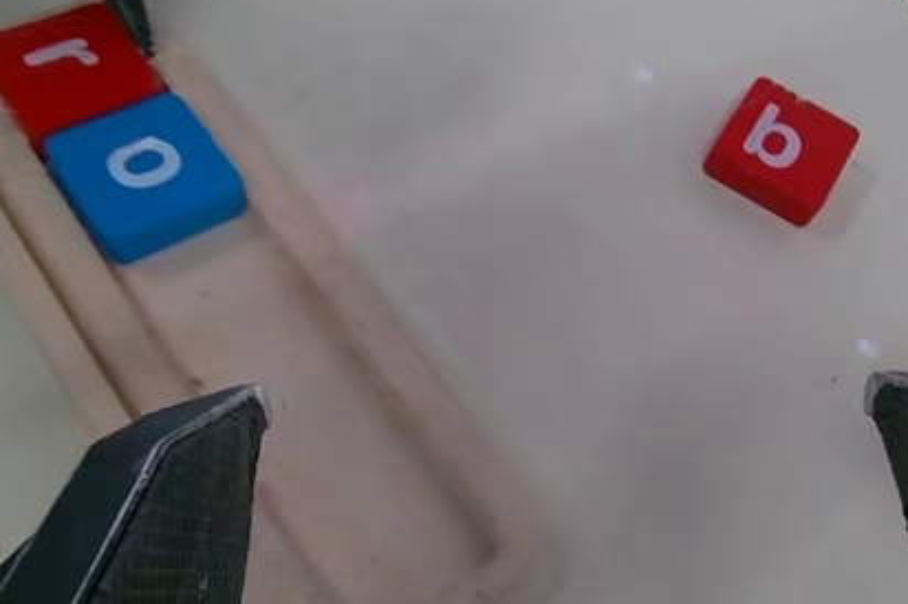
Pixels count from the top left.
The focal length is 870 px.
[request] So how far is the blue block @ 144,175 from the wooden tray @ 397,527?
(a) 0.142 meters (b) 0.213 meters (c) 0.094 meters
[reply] (c)
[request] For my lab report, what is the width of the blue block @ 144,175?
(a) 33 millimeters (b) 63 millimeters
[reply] (a)
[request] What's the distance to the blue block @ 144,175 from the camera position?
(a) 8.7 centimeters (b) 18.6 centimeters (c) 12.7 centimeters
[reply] (b)
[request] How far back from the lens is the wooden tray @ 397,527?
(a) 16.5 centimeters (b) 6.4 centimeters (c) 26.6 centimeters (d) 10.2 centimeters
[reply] (a)
